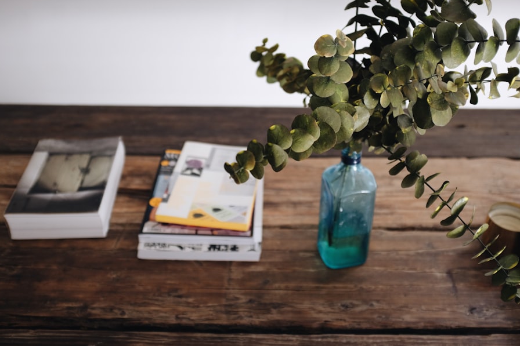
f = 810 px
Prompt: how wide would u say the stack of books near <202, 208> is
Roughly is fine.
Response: around 0.2 m

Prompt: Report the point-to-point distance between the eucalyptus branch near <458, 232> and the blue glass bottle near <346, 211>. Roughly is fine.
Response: around 0.2 m

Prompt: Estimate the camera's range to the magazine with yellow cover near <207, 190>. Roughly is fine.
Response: around 1.3 m

